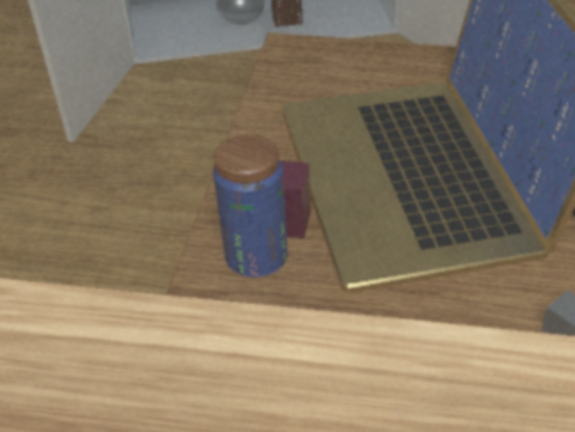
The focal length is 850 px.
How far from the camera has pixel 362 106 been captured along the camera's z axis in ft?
3.47

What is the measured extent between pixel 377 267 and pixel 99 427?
0.58 m

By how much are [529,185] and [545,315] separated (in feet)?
0.55

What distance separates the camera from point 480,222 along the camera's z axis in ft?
2.92

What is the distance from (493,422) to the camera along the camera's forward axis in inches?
9.88

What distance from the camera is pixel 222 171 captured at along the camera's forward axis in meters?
0.78

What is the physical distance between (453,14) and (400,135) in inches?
55.29

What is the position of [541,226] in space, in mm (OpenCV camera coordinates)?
(263, 10, 863)

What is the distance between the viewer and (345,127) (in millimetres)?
1028

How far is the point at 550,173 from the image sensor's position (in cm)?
84.7

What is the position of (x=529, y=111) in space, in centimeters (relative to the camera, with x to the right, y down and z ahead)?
(25.5, -11.0, 88.7)

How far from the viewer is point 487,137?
3.224ft

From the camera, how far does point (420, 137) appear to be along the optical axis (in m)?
1.01

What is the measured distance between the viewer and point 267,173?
778 mm

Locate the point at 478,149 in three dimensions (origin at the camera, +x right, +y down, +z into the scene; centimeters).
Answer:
(22.3, -7.8, 98.6)
